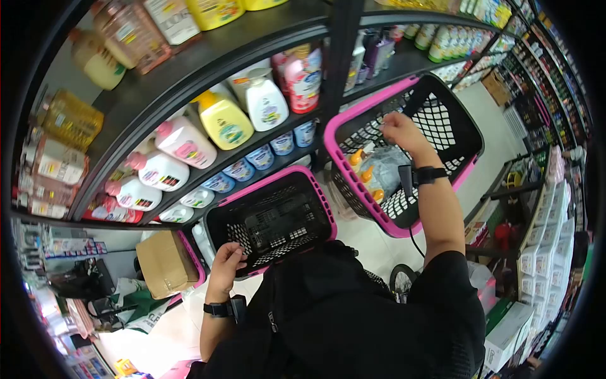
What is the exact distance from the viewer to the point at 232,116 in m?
0.440

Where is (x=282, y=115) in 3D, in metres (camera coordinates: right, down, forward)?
(-0.063, -0.207, 0.540)

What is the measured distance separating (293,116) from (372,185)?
0.507 meters

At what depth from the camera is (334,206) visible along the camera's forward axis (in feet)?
4.219

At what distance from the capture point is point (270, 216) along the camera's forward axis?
1.240 m

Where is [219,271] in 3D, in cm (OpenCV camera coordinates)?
(-18.9, 18.9, 37.5)

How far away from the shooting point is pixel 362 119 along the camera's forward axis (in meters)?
0.594

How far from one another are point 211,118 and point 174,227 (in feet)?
2.345

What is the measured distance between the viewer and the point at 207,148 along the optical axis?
19.84 inches

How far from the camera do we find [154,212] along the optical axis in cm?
54.5

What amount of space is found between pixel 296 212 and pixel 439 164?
1.027 m

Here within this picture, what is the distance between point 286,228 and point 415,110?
102.4cm

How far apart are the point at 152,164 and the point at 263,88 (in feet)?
1.141

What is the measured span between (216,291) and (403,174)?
0.485 meters

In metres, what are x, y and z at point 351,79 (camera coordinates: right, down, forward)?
(0.151, -0.340, 0.543)

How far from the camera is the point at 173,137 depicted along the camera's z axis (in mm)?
360

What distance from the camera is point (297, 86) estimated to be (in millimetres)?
445

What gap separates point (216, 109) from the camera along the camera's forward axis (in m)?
0.386
